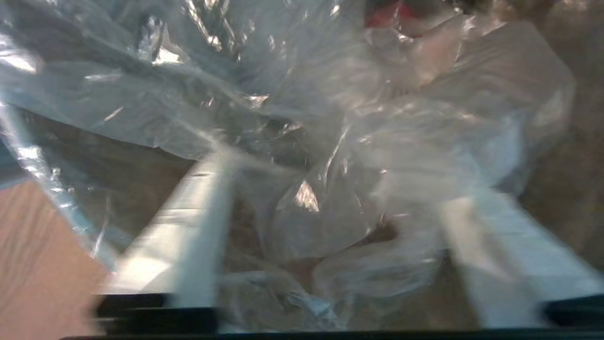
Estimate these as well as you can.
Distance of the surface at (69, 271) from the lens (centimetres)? 47.9 centimetres
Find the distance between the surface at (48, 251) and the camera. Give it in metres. 0.465 metres
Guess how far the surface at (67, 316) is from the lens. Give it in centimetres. 51.4 centimetres
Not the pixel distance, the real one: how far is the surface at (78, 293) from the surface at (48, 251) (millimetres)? 85 millimetres
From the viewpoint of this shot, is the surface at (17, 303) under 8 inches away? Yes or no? no
